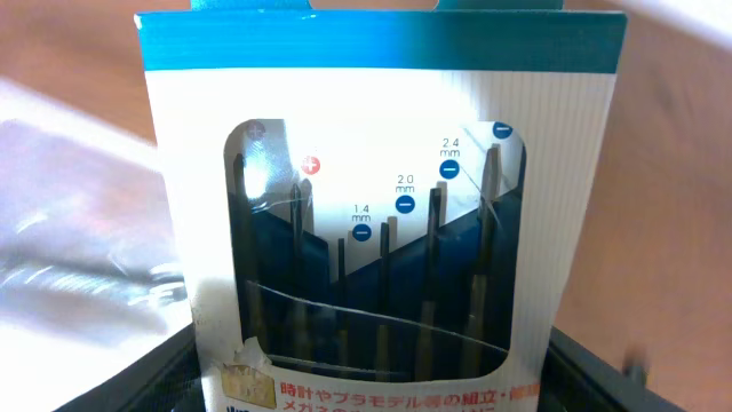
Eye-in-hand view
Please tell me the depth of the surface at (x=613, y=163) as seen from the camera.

Approximately 32.4cm.

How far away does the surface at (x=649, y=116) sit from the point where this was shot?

Approximately 32.6cm.

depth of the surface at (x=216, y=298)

Approximately 7.2cm.

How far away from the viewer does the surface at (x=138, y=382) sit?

Approximately 6.1cm.

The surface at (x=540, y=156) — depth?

Approximately 6.2cm.

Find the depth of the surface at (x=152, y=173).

Approximately 30.9cm.

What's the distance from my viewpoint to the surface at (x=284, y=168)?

Approximately 6.8cm.

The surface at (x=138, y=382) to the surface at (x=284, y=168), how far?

Approximately 4.3cm.

